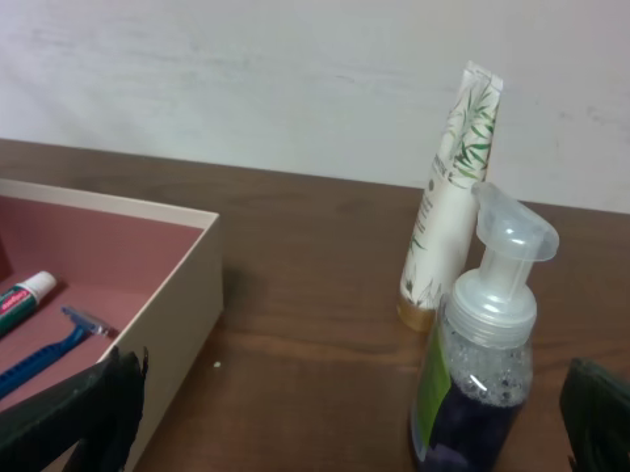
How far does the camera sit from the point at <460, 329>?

It's roughly 7.7 inches from the lens.

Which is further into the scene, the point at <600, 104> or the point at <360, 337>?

It would be the point at <600, 104>.

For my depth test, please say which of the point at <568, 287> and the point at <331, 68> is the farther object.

The more distant is the point at <331, 68>.

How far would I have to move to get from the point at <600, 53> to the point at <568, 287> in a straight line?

It's about 11.6 inches.

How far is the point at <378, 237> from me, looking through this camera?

It's 18.8 inches away.

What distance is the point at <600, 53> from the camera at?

Approximately 19.0 inches.

